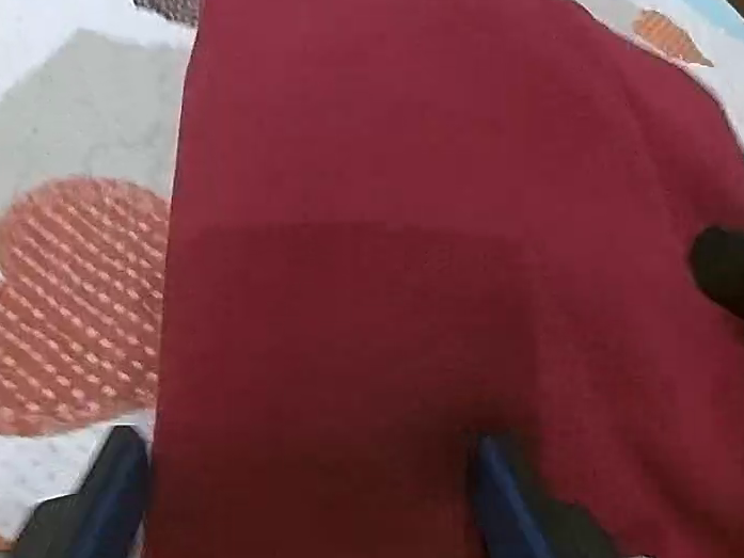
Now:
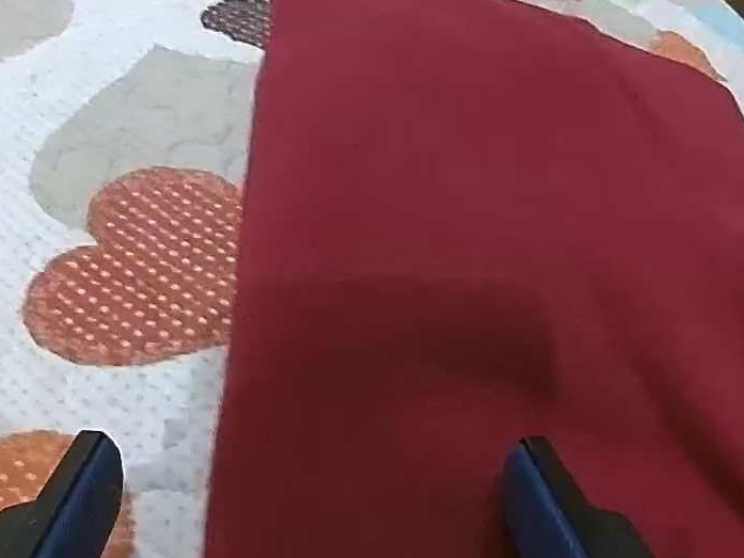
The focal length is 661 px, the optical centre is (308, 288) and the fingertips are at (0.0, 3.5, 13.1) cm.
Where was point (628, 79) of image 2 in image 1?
[608, 64]
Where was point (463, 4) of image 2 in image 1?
out of view
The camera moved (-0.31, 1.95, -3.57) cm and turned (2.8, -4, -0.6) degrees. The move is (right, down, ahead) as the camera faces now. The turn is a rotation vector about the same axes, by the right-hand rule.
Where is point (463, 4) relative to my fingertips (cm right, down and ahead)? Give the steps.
In image 1: out of view, so can't triangulate
Depth ≈ 21.6 cm
Right of the camera ≈ 5.5 cm
Down from the camera ≈ -10.1 cm
From the fingertips = (right, down, depth) − fingertips = (5.5, -10.1, 21.6) − (0.0, 3.5, 13.1) = (5.5, -13.6, 8.5) cm
Between the fingers? no
